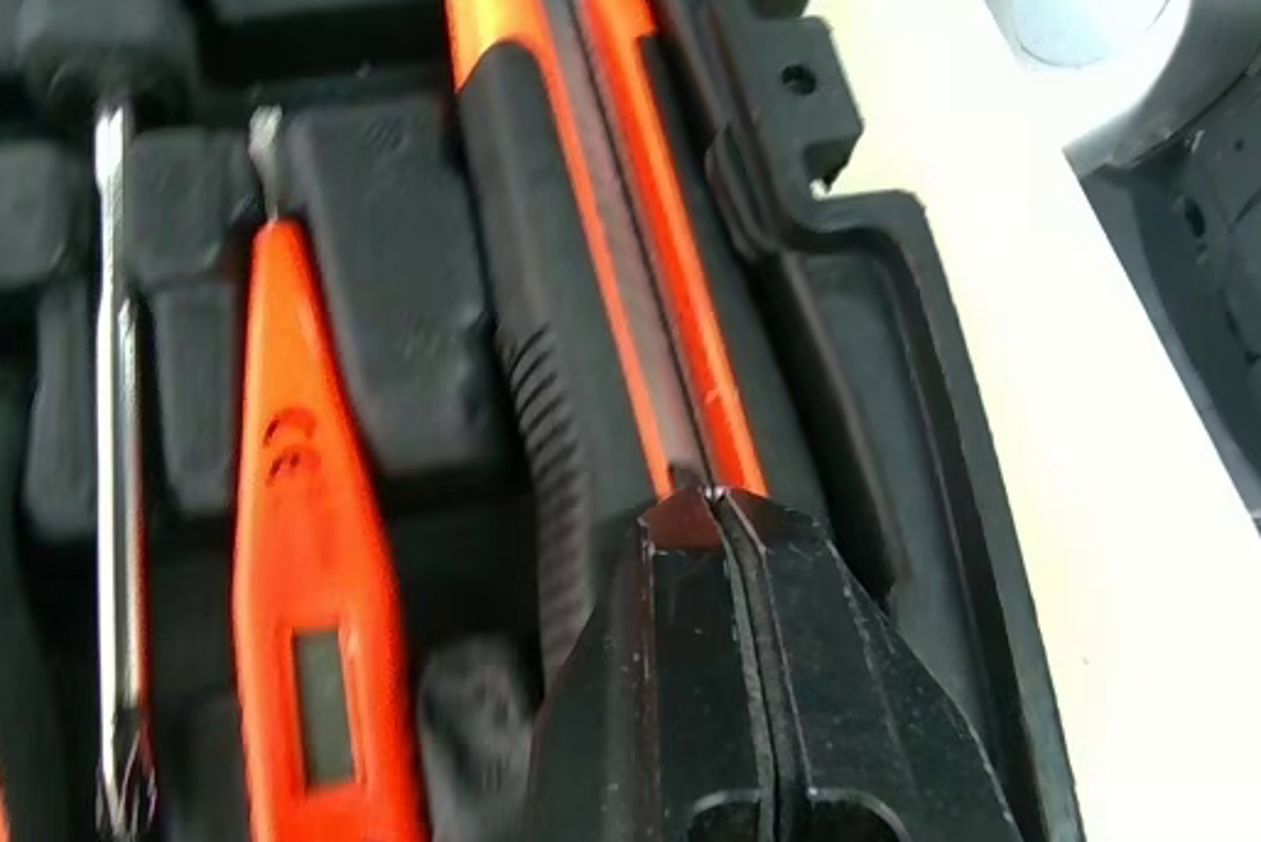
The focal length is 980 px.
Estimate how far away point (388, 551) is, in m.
0.110
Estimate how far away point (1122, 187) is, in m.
0.351
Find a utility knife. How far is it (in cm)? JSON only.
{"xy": [590, 175], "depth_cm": 11.9}
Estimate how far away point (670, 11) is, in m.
0.132
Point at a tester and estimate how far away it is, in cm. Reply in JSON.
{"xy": [305, 619], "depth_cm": 10.3}
